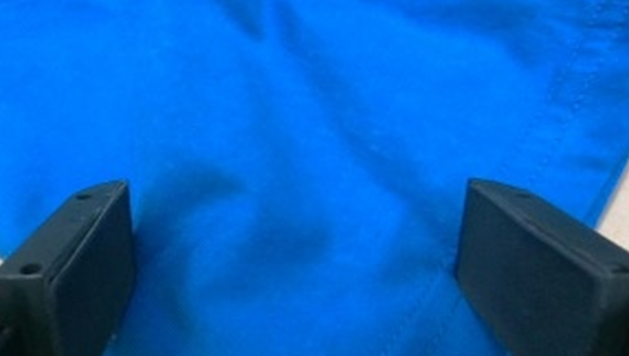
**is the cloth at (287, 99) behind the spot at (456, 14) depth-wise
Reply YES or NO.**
NO

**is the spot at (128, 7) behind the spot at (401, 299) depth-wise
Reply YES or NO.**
YES

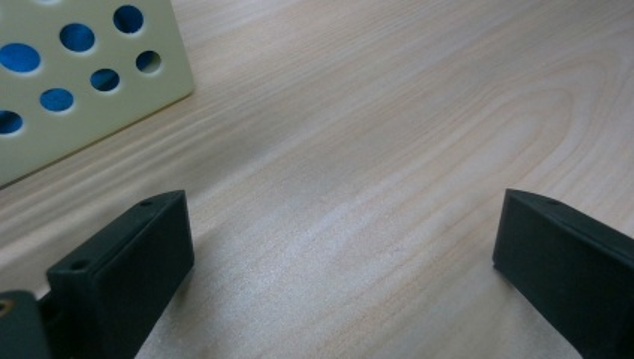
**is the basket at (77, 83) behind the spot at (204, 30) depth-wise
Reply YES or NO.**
NO

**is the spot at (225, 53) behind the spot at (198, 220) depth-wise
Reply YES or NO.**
YES

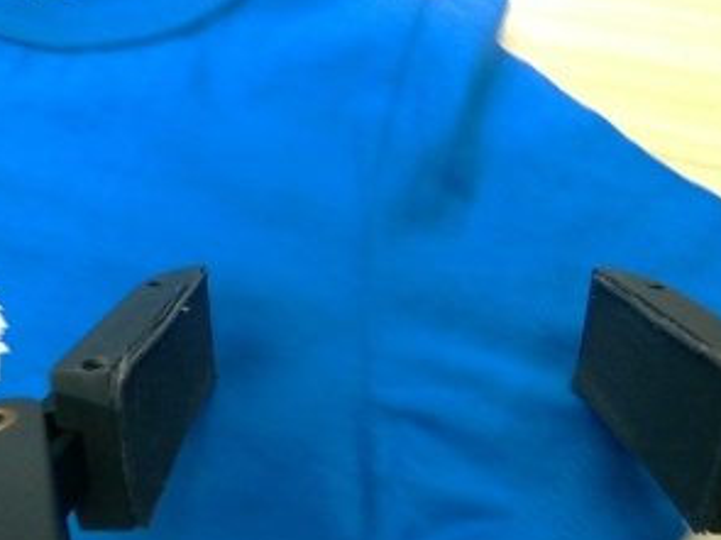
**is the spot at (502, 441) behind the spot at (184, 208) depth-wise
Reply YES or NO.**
NO

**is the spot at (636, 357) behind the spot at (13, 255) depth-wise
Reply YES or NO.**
NO

